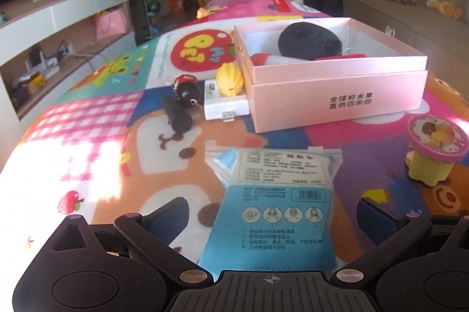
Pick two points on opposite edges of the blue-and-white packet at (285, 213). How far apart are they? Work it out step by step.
Physical size: about 5.8 cm
Endpoints: (218, 211), (331, 215)
Size in pixels = sqrt((331 - 218)^2 + (215 - 211)^2) = 113 px
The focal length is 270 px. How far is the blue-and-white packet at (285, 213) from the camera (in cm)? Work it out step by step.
Depth = focal length * physical size / size in pixels = 270 * 5.8 / 113 = 13.9 cm
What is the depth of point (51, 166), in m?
0.23
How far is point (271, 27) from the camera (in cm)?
38.6
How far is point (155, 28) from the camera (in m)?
2.84
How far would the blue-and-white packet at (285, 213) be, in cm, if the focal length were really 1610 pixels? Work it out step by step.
Depth = focal length * physical size / size in pixels = 1610 * 5.8 / 113 = 82.6 cm
